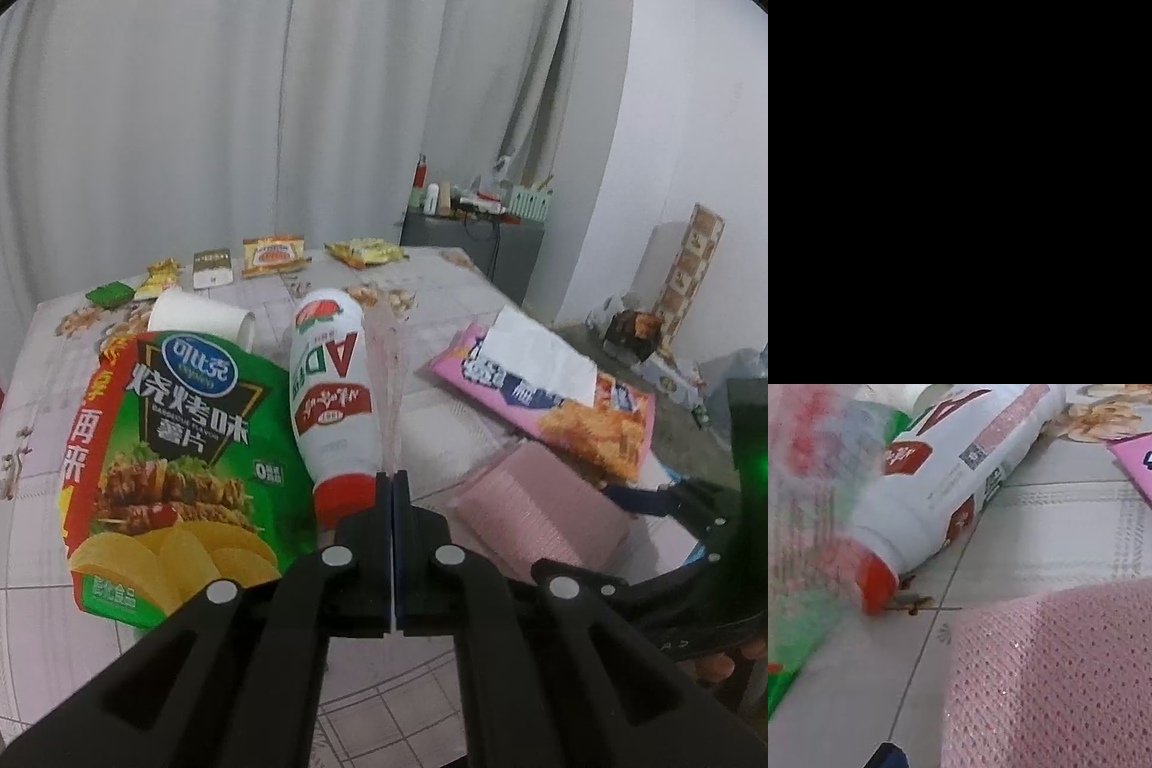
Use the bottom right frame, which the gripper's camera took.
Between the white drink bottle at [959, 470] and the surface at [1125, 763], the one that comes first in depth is the surface at [1125, 763].
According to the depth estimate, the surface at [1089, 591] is 13.3 cm from the camera.
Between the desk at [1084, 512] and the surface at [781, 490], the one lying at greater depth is the desk at [1084, 512].
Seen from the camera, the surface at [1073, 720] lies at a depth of 10.4 cm.
